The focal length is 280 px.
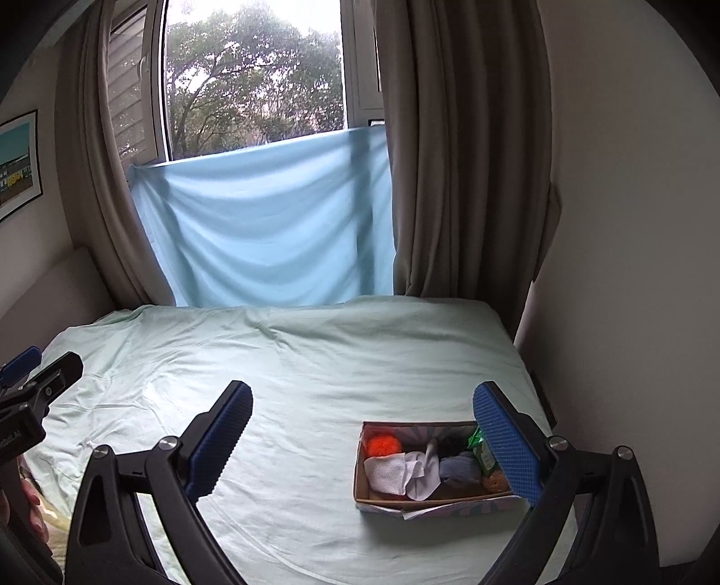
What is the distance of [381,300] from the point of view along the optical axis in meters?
0.90

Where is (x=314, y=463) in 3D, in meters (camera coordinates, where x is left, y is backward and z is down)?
(0.096, -0.510, 0.328)

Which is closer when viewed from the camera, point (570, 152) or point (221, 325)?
point (570, 152)

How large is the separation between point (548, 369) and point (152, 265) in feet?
5.44

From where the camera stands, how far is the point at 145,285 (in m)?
1.00

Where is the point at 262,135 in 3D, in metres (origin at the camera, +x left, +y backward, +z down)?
(0.382, -0.880, -0.665)

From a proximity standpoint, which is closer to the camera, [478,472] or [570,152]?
[478,472]

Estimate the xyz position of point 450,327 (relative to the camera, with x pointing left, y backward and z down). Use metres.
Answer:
(-0.262, -0.784, 0.062)

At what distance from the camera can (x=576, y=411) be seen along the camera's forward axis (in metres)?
0.56

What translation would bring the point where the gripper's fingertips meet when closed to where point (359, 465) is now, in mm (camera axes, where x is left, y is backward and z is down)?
(3, -299, 240)

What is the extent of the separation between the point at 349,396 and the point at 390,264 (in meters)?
0.61

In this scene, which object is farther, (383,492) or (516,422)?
(383,492)

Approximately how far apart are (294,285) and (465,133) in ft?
2.90

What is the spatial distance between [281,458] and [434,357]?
46.1 cm

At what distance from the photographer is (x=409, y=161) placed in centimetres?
69.1

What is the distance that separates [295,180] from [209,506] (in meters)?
1.03

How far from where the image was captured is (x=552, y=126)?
0.54m

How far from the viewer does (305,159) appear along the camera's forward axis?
0.88 metres

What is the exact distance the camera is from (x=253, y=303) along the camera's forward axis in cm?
119.2

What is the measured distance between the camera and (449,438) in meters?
0.48

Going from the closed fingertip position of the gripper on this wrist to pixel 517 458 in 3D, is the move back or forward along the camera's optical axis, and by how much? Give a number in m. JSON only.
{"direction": "back", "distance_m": 0.056}

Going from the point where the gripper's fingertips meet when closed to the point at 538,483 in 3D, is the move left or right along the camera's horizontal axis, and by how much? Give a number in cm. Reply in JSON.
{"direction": "right", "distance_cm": 5.2}

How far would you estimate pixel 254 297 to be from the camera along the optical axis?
3.865 feet

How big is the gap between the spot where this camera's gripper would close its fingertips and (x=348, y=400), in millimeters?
546

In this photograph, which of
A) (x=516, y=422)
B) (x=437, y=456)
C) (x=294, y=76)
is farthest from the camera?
(x=294, y=76)

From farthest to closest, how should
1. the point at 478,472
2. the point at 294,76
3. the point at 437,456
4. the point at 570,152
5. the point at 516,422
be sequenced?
the point at 294,76
the point at 570,152
the point at 437,456
the point at 478,472
the point at 516,422

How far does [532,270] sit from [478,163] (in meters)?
0.40
